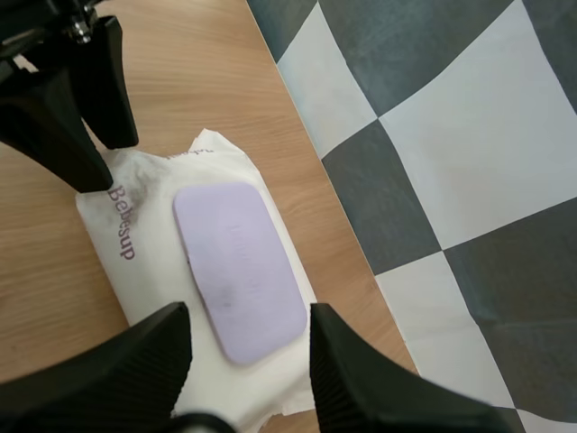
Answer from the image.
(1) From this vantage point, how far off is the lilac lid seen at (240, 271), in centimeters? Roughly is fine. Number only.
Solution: 21
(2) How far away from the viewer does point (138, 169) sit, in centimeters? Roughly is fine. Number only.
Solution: 21
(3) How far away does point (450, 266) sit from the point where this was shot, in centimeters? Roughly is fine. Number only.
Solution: 34
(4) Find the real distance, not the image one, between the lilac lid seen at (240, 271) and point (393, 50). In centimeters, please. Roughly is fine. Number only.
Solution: 28
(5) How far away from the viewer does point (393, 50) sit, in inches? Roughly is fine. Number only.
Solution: 14
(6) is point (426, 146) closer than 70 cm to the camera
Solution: yes
